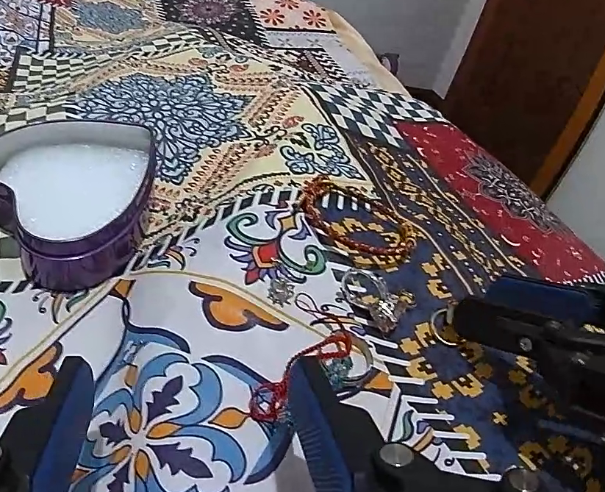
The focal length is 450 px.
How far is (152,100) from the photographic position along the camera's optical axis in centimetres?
29.9

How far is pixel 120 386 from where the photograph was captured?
152 millimetres

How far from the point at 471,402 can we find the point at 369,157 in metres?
0.190

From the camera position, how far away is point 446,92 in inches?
86.91

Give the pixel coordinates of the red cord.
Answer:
(268,401)

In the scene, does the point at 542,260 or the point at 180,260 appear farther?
the point at 542,260

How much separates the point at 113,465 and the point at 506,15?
2248mm

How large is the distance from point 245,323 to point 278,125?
16.3 cm

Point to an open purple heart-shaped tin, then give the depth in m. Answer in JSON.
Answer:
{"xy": [73, 206], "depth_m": 0.197}

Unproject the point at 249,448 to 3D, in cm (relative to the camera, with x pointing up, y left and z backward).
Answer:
(-6.2, 1.4, -13.0)

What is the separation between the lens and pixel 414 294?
0.673 feet

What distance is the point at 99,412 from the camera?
0.147 m

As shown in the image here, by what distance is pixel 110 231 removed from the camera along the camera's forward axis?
190 millimetres

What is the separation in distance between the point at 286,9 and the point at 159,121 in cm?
50.0

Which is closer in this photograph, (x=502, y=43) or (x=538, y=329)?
(x=538, y=329)

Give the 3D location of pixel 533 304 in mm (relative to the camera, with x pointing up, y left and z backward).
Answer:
(-25, -107, -187)

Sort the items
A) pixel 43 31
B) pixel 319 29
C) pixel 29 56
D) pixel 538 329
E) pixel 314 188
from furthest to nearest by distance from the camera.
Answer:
pixel 319 29 > pixel 43 31 > pixel 29 56 > pixel 314 188 > pixel 538 329

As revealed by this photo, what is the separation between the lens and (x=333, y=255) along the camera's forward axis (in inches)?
8.22

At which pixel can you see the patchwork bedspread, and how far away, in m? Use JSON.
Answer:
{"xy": [169, 441], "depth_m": 0.125}

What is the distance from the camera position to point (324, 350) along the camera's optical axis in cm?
16.9
